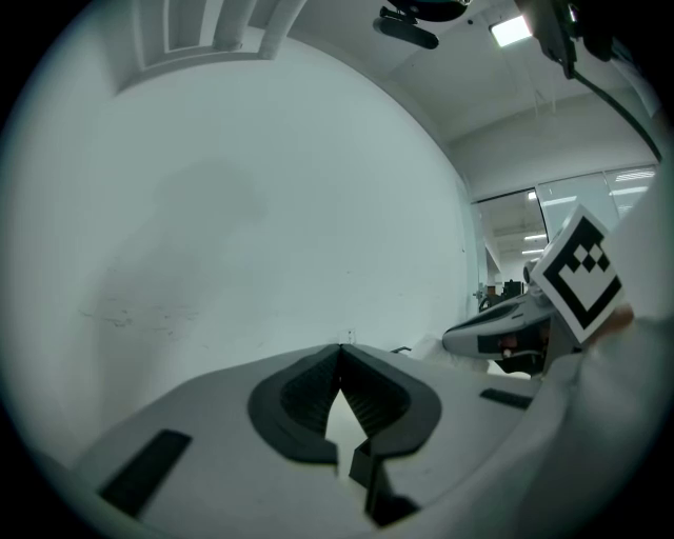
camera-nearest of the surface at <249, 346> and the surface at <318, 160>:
surface at <249, 346>
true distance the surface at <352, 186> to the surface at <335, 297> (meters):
0.38
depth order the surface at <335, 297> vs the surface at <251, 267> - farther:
surface at <335, 297>
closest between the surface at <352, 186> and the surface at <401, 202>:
surface at <352, 186>
